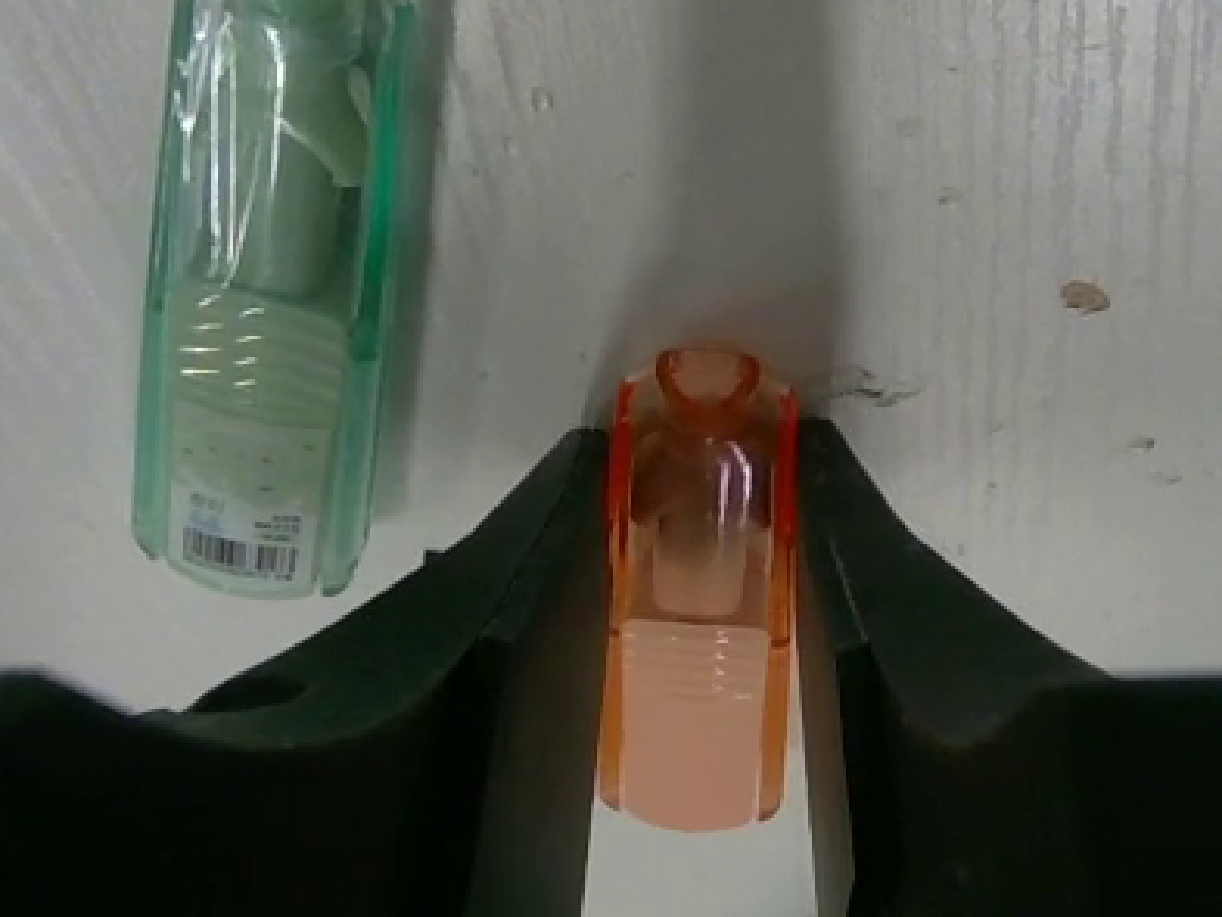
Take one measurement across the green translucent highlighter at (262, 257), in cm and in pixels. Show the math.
Actual size ~ 2.4 cm
Opposite edges: (154, 247), (392, 270)
Apparent size = sqrt((392 - 154)**2 + (270 - 247)**2) = 239 px
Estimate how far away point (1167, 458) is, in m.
0.15
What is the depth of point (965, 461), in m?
0.15
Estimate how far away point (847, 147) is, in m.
0.12
